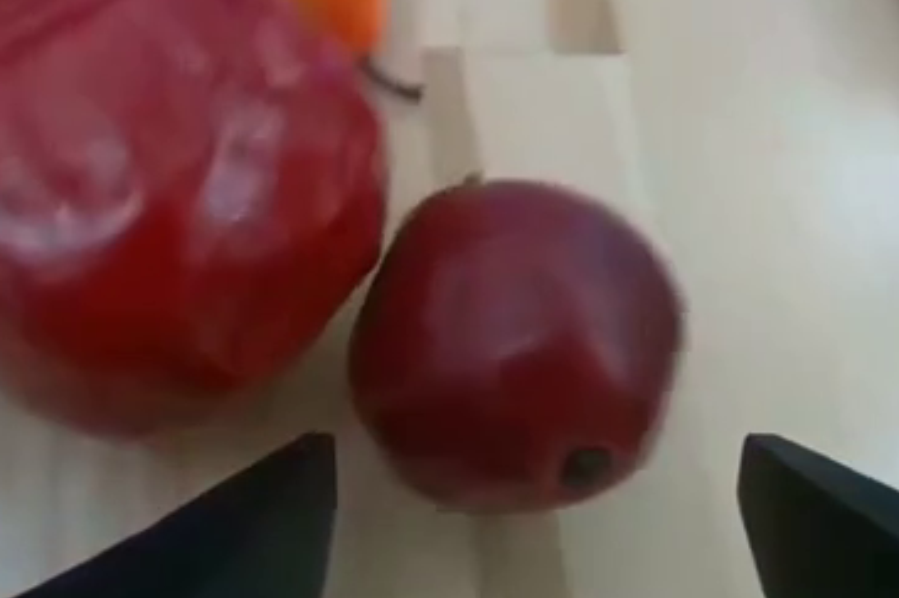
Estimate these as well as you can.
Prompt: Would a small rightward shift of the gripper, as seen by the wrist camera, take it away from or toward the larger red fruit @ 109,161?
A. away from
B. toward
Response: A

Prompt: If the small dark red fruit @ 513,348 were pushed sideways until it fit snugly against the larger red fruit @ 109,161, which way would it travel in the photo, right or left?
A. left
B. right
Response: A

